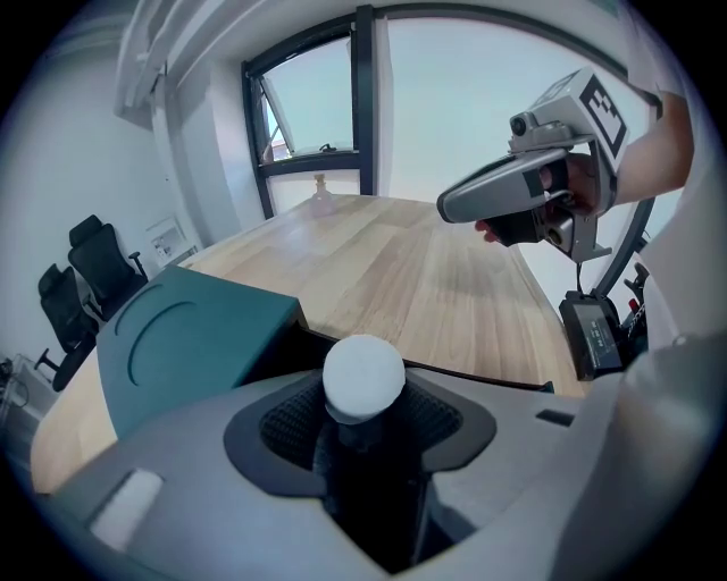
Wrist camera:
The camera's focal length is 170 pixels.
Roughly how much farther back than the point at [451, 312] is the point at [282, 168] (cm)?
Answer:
83.3
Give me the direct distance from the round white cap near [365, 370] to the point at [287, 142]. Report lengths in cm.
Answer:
180.5
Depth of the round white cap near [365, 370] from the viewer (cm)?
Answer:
7.9
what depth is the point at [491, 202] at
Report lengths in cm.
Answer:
9.8
